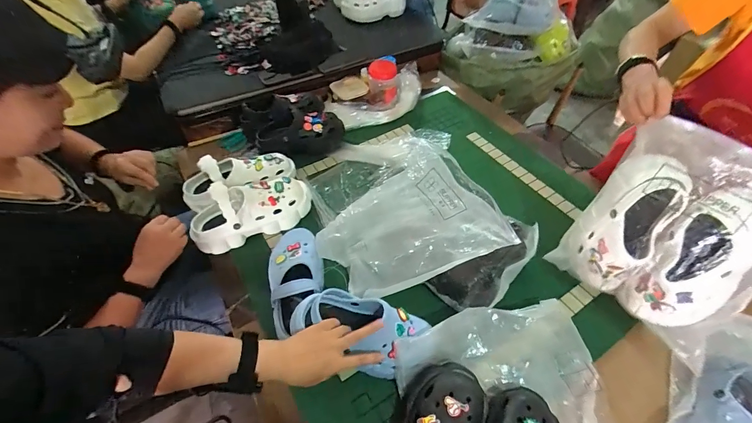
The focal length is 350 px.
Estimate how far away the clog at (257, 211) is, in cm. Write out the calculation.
Endpoints: (189, 232), (309, 188)
Real span ≈ 29.9 cm
Apparent span = √((309 − 189)² + (232 − 188)²) = 128 px
Distance from the camera = focal length × real span ÷ apparent span = 350 × 29.9 ÷ 128 = 81.8 cm
